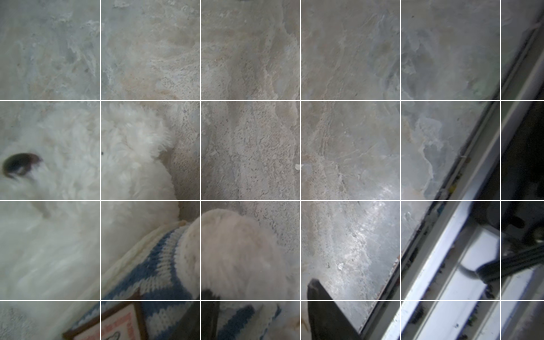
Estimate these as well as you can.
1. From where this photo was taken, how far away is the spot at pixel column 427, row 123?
Its depth is about 15.5 centimeters.
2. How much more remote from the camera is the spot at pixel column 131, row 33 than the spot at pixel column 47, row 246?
Around 11.0 centimeters deeper.
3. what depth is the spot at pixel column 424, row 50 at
Estimated at 16.0 centimeters.
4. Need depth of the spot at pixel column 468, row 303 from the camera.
Looks like 13.9 centimeters.
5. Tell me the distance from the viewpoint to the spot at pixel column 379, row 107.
The depth is 16.1 centimeters.
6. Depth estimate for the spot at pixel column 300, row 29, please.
Depth: 17.9 centimeters.
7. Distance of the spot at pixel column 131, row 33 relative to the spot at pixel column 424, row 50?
Around 29.0 centimeters.
